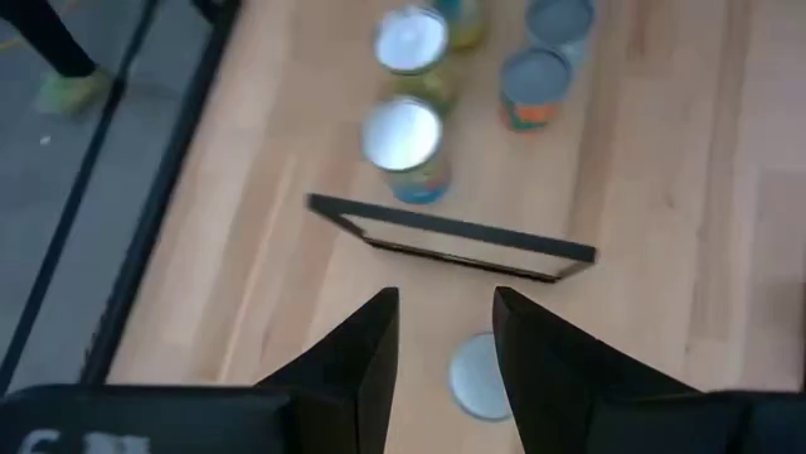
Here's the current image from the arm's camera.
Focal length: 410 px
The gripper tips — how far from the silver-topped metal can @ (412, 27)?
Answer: approximately 309mm
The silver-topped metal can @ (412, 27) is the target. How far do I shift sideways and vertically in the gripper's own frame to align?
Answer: 6mm left; 101mm up
